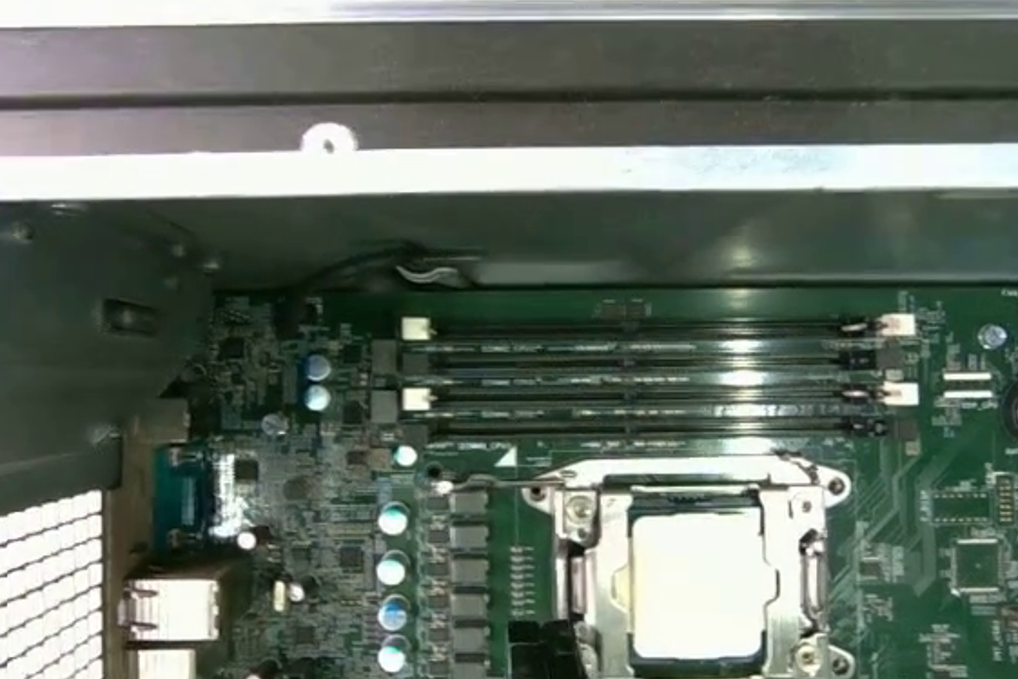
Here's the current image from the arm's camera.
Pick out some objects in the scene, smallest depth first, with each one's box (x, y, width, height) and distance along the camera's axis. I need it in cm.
black RAM slot: [430, 385, 448, 27], 22.4 cm
black RAM slot: [401, 363, 441, 24], 22.4 cm
black RAM slot: [419, 349, 430, 29], 22.4 cm
black RAM slot: [408, 336, 436, 25], 22.4 cm
black RAM slot: [434, 318, 444, 27], 22.5 cm

